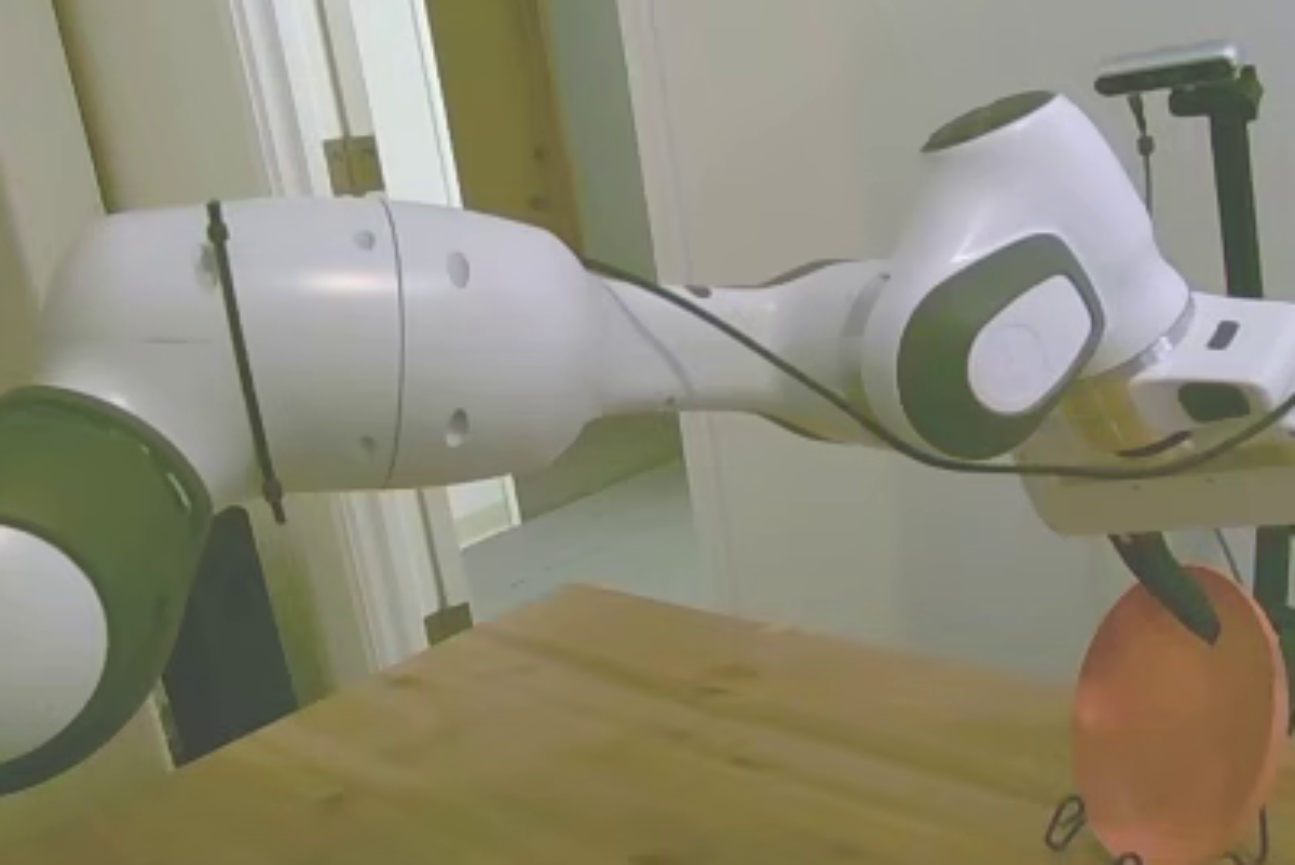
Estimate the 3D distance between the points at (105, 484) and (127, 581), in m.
0.029
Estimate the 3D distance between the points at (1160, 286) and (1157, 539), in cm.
17.7
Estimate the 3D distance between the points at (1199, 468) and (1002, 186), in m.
0.191
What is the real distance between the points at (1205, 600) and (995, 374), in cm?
28.2
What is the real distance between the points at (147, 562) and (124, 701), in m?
0.040
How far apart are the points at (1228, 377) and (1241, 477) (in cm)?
7.4
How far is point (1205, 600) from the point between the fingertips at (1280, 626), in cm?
4.4
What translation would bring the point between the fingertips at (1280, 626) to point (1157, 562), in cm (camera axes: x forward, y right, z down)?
0.5, -6.8, -3.6
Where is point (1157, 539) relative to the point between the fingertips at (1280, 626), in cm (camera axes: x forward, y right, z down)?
0.2, -6.9, -4.9
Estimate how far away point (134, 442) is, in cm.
38.1
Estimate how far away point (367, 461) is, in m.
0.443
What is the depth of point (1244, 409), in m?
0.583
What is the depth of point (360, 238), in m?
0.432
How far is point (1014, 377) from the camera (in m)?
0.549
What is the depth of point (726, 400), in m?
0.629
